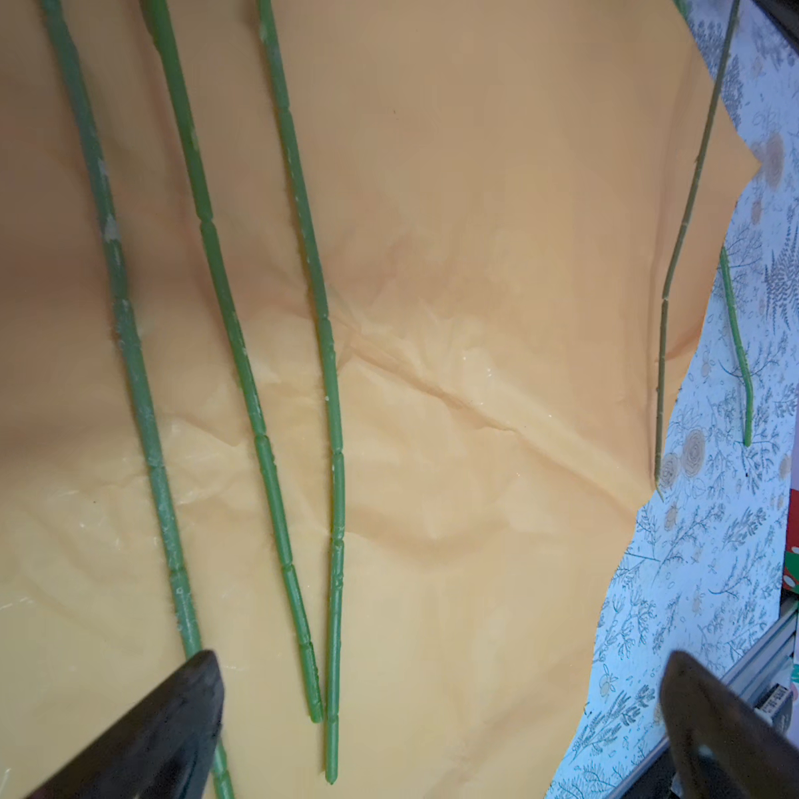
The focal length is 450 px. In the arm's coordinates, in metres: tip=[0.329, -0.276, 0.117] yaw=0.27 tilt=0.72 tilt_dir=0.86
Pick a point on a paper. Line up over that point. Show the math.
Paper: pixel (500, 128)
Going straight down, the gripper lands at: (287, 534)
Offset right in the image: about 0.106 m
Offset up in the image: about 0.170 m
Image right, in the arm's axes = (cos(yaw), sin(yaw)) = (cos(0.27), sin(0.27)) = (0.964, 0.267)
Image up, in the arm's axes = (-sin(yaw), cos(yaw)) = (-0.267, 0.964)
Move = offset right * image right + offset up * image up = 0.106 * (0.964, 0.267) + 0.170 * (-0.267, 0.964) = (0.057, 0.192) m
Goal = tip + move = (0.329, -0.276) + (0.057, 0.192) = (0.386, -0.084) m
Length of the move = sqrt(0.057^2 + 0.192^2) = 0.200 m
Lined up before the move (within 0.02 m)? 0.200 >= 0.02, so no
